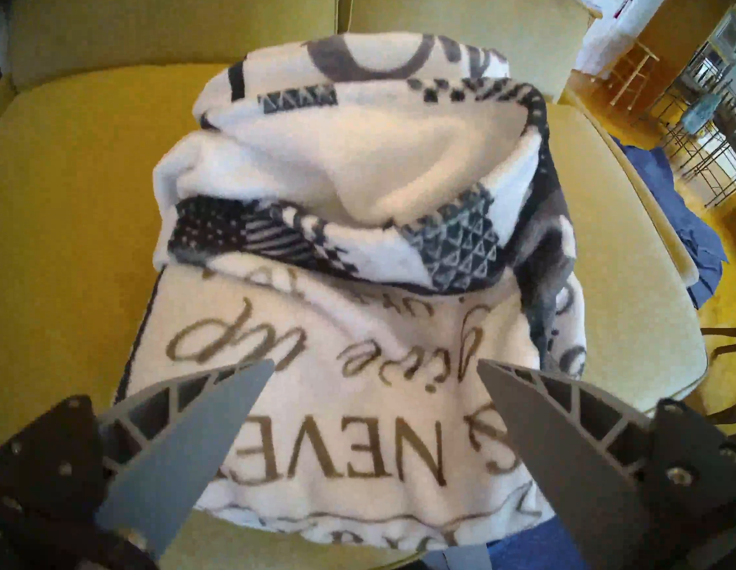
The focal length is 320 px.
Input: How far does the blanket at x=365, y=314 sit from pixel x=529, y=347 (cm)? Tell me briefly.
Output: I get 9.8 cm.
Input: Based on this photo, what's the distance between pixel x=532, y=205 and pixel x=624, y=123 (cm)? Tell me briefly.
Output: 344.0 cm or so.
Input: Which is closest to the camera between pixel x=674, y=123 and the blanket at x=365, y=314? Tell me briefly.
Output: The closer one is the blanket at x=365, y=314.
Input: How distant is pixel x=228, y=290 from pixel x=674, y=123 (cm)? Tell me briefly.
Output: It comes to 431.3 cm.
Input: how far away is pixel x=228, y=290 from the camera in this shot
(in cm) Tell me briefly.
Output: It's roughly 18.8 cm from the lens.
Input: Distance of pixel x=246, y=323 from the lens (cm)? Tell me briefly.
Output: It's 18.1 cm away.
